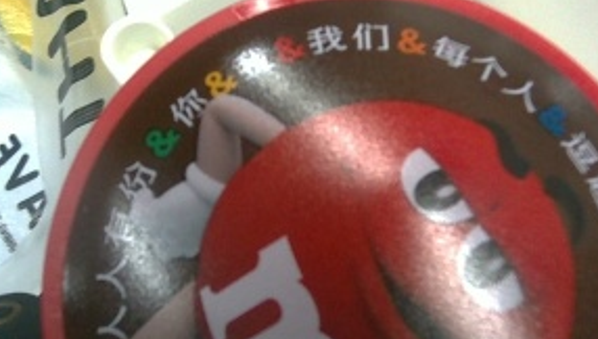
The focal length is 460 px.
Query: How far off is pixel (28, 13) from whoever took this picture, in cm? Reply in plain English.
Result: Along the camera's viewing axis, pixel (28, 13) is 18.5 cm out.
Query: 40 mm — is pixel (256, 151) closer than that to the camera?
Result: No.
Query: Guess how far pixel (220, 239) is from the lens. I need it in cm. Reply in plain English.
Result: From the viewpoint of this photo, pixel (220, 239) is 6.0 cm away.
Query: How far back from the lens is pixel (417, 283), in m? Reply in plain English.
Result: The z-distance from the camera to pixel (417, 283) is 0.063 m.
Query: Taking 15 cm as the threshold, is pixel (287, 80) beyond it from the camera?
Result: No.
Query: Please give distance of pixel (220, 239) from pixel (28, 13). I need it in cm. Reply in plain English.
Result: The segment joining pixel (220, 239) and pixel (28, 13) has a length of 17.7 cm.
